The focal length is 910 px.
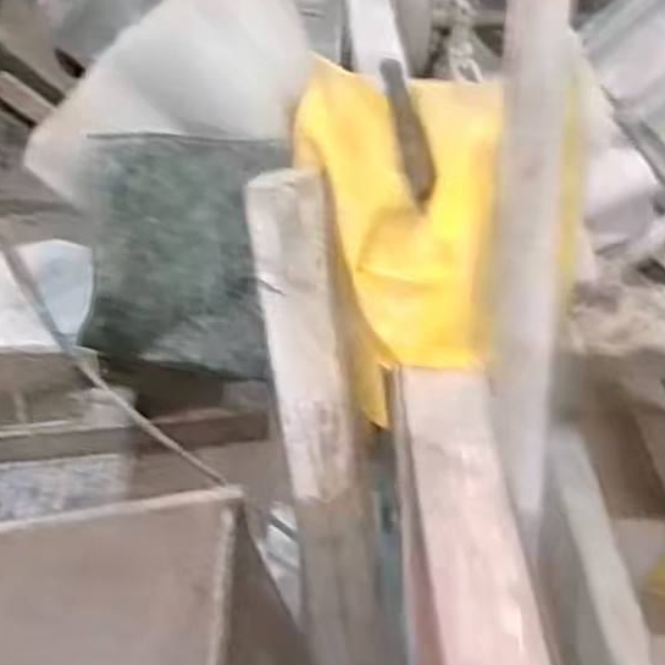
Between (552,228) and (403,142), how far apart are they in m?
0.214

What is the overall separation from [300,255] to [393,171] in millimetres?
137

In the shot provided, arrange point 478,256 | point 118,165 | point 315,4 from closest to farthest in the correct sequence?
point 118,165 < point 478,256 < point 315,4

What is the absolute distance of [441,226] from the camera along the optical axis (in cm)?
89.5

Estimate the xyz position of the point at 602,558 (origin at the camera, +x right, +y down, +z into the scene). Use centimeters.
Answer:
(31.1, 26.0, 105.4)

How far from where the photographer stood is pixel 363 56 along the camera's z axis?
143.1 centimetres

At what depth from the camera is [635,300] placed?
3.193 ft

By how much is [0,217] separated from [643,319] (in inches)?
30.32

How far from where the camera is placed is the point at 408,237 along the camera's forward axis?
896 mm

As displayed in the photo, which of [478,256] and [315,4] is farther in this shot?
[315,4]

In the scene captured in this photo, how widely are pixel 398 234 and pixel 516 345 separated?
17.1cm

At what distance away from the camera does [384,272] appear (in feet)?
2.888

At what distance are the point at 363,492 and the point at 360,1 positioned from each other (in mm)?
917

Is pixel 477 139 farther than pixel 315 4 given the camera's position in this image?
No

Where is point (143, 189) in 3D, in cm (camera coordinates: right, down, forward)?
(-17.4, -13.1, 83.1)

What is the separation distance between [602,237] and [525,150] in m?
0.141

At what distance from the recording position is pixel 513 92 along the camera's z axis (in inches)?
34.01

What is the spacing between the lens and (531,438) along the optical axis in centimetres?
95.0

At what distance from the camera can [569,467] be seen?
110.8 cm

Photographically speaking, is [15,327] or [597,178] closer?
[597,178]

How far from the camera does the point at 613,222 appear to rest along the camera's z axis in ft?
3.049

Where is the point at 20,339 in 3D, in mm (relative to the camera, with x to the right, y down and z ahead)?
(-352, 8, 1024)

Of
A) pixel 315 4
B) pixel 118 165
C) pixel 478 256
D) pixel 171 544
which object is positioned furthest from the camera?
pixel 315 4
